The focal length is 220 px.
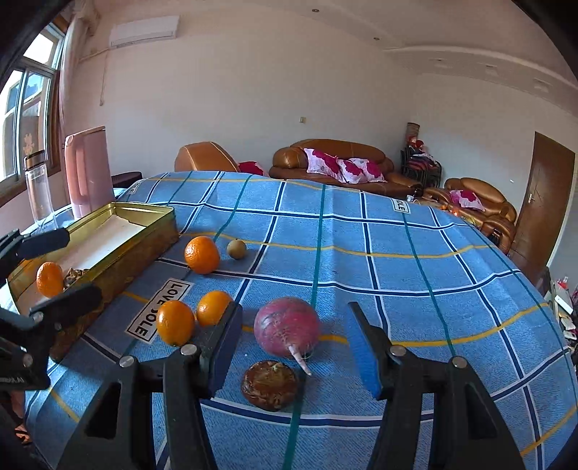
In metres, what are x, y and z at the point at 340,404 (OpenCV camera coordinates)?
(0.036, 0.115, 0.132)

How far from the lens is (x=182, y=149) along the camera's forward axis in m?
1.382

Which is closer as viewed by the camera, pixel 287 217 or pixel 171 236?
pixel 171 236

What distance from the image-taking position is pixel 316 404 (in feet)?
0.433

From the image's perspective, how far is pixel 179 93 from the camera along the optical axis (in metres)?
1.739

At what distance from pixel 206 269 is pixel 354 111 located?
3537 millimetres

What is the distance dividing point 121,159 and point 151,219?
2.364 meters

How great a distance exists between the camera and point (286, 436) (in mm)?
109

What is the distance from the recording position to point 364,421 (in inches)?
4.66

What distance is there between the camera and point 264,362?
0.146 metres

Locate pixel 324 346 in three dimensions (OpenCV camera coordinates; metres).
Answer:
(0.029, 0.085, 0.179)

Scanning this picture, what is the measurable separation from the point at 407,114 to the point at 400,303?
4.642m

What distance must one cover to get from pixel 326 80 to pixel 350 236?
3140 mm

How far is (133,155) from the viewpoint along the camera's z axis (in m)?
1.830

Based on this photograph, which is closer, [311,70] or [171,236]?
[171,236]

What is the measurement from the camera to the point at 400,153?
3.561 m

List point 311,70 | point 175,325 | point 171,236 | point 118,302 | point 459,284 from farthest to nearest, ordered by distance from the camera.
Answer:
1. point 311,70
2. point 171,236
3. point 459,284
4. point 118,302
5. point 175,325
